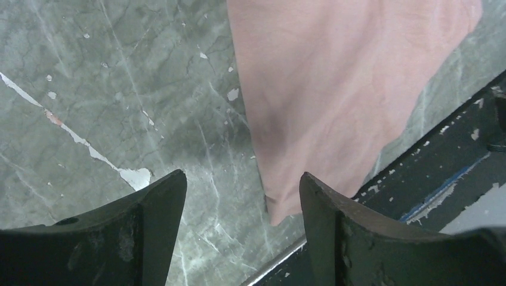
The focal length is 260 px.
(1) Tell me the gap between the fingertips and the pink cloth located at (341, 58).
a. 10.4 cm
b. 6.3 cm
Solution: a.
